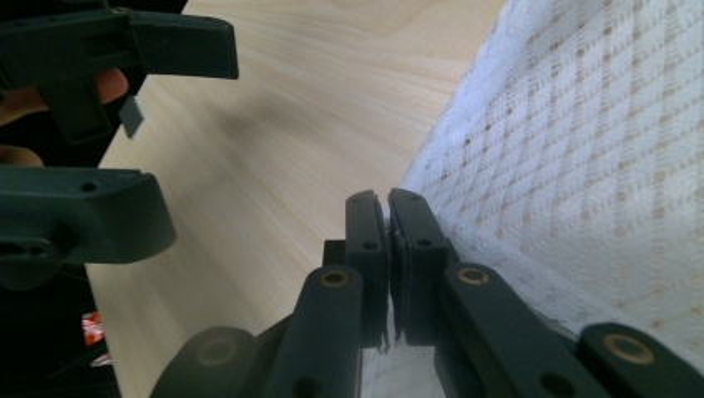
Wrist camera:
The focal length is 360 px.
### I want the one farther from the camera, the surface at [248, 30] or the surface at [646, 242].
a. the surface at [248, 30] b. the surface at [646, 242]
a

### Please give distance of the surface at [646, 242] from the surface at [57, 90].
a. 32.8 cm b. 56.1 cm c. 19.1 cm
c

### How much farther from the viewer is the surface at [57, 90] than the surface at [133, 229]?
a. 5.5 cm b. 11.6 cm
a

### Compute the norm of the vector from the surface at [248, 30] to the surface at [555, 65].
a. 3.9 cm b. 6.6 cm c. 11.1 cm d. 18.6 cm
d

